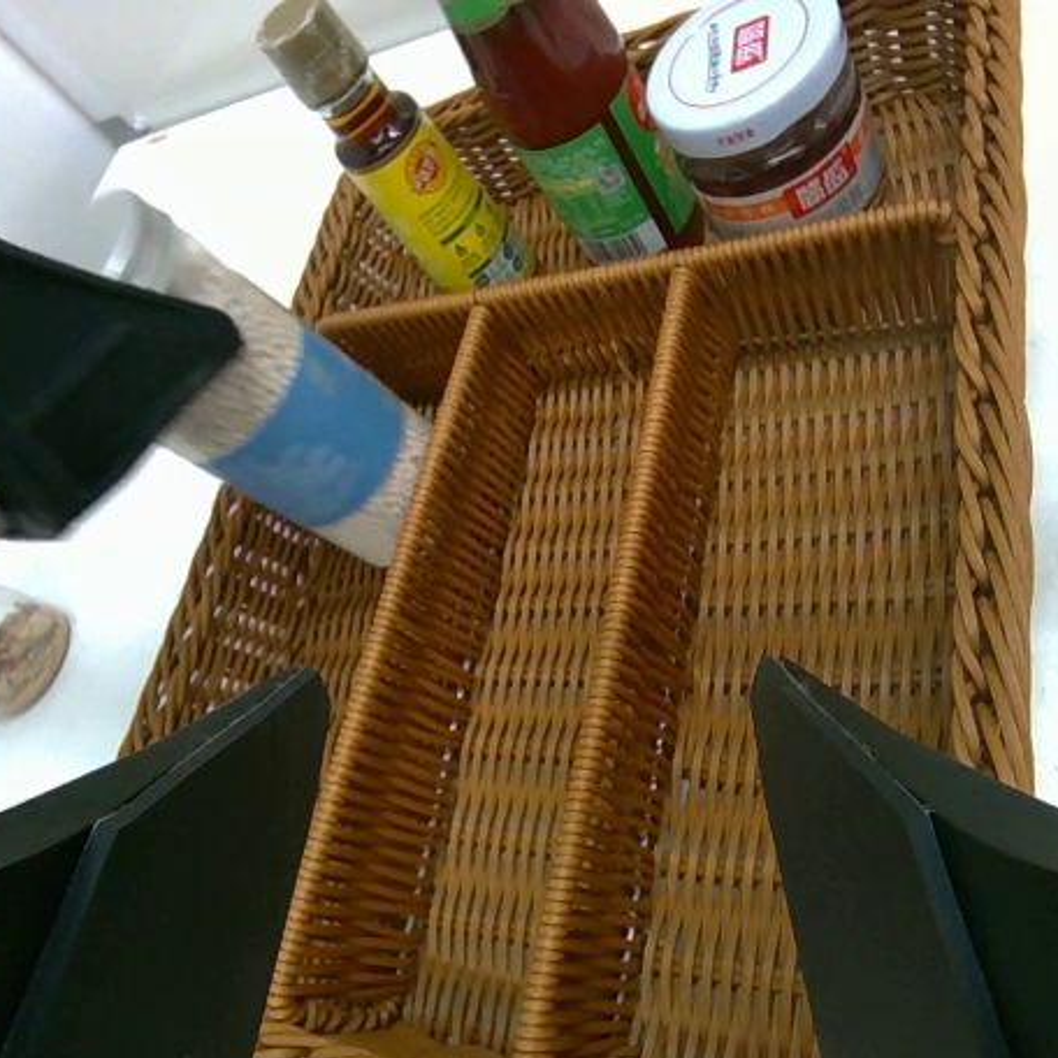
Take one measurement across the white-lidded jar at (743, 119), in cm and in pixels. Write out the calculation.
True span ~ 5.9 cm
Opposite edges: (668, 142), (859, 84)
Apparent span = sqrt((859 - 668)**2 + (142 - 84)**2) = 200 px
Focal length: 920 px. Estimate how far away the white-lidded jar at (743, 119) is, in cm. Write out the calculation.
Depth = focal length * true span / apparent span = 920 * 5.9 / 200 = 27.1 cm
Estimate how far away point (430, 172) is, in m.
0.343
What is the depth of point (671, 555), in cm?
29.0
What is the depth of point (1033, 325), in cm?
30.4
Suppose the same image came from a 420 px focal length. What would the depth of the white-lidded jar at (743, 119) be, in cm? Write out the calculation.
Depth = focal length * true span / apparent span = 420 * 5.9 / 200 = 12.4 cm
